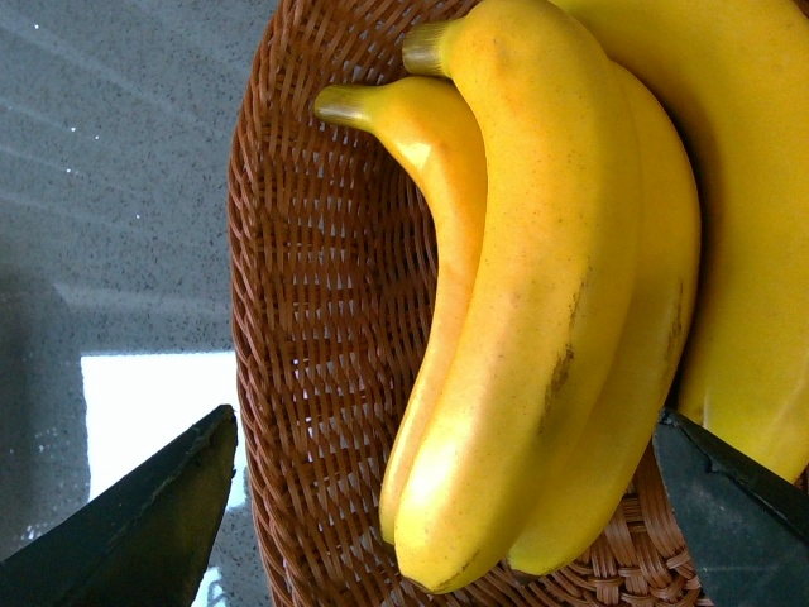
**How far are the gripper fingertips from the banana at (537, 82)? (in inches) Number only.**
3.3

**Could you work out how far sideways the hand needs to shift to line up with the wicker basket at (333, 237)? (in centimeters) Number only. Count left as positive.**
+4.0

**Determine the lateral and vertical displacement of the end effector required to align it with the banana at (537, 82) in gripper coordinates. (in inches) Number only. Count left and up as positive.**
-1.0, +2.2

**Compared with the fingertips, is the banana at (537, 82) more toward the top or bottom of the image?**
top

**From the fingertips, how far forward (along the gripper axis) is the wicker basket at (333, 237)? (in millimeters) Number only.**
133

